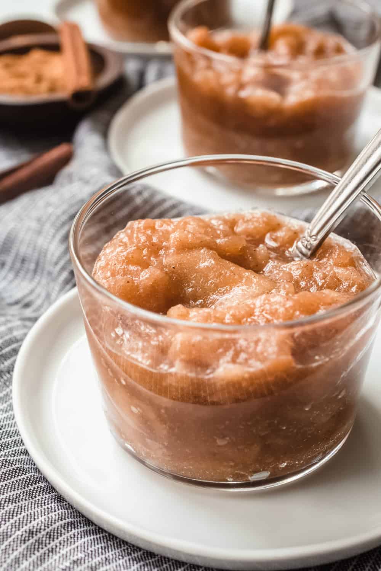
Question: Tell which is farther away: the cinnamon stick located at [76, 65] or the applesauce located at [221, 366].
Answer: cinnamon stick

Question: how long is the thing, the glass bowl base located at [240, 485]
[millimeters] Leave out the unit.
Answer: 65

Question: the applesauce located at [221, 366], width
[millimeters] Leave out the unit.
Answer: 89

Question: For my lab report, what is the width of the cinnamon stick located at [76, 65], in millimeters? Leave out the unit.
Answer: 14

